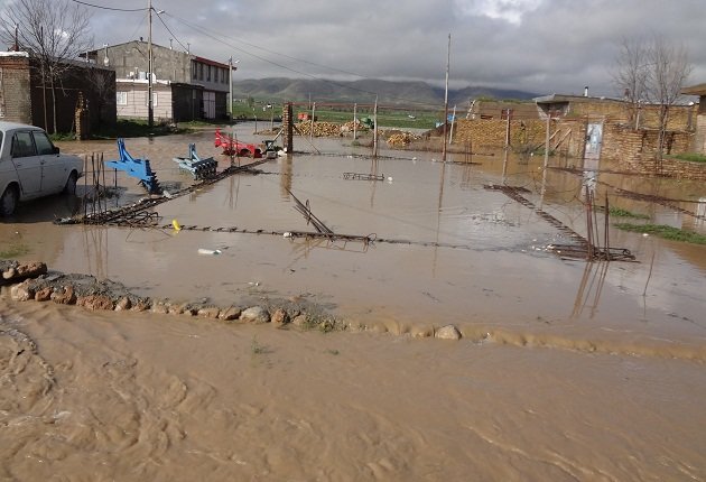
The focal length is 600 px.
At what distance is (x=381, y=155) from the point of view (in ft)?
93.8

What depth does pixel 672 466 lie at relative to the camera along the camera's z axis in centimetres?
387

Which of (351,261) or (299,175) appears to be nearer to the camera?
(351,261)

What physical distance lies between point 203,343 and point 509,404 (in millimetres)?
2647

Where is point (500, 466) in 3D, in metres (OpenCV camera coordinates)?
(0.92, 1.42, 3.76)

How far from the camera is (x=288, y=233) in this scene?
9633 millimetres

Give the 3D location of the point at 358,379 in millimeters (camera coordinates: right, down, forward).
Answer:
(40, 1110, 4801)

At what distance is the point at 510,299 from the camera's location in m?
7.02

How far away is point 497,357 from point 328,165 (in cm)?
1715

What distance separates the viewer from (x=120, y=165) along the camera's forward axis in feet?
43.3

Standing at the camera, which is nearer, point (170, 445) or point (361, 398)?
point (170, 445)

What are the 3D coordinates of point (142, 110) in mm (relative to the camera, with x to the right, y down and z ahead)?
(-16066, -9982, 45781)

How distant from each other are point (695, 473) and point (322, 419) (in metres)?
2.43

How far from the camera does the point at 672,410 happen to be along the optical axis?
4.61 m

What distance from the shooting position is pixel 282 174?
18438 millimetres

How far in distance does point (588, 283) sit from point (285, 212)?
608 cm

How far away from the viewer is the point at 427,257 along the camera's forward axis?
8812 mm

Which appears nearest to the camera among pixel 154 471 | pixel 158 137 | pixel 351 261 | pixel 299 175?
pixel 154 471

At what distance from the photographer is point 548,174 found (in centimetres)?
2267

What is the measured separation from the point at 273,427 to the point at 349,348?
4.88 feet

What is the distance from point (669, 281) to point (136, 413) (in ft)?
23.7

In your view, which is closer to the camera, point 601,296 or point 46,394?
point 46,394

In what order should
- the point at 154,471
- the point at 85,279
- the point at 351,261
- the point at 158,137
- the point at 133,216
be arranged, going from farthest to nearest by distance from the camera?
the point at 158,137 → the point at 133,216 → the point at 351,261 → the point at 85,279 → the point at 154,471
